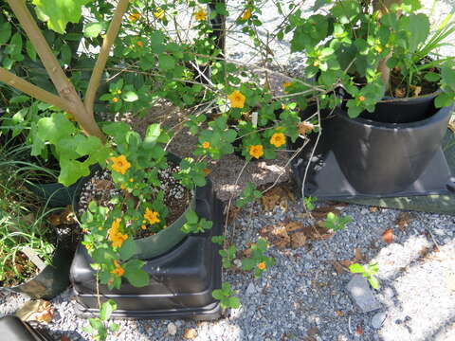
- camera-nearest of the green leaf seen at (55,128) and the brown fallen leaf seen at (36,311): the green leaf
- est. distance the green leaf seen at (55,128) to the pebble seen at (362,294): 0.8 meters
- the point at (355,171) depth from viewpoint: 1.6 meters
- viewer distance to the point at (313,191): 1.7 meters
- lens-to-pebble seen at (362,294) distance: 1.5 meters
